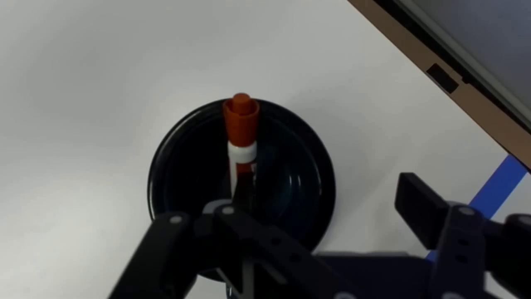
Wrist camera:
(1) Tell me how far into the scene the red-orange cap at (240, 106) sits, measured from the camera.
Solution: 15.3 cm.
(2) Need to know how long the red-orange cap at (240, 106) is before moving on.
Solution: 2.9 cm.
(3) is the red-orange cap at (240, 106) over 3 cm wide
Reply YES or NO.
Solution: NO.
(4) the depth at the blue border tape at (506, 177)?
Solution: 27.6 cm.
